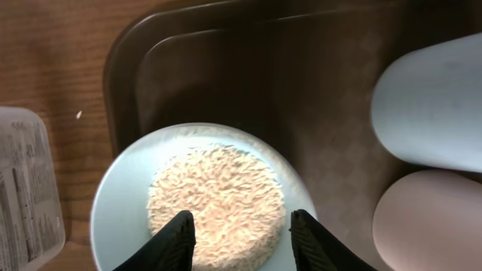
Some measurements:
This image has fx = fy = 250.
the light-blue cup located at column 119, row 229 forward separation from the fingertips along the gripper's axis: 4 cm
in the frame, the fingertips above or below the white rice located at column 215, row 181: below
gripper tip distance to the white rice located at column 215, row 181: 7 cm
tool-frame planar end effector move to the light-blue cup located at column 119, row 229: left 7 cm and down 4 cm
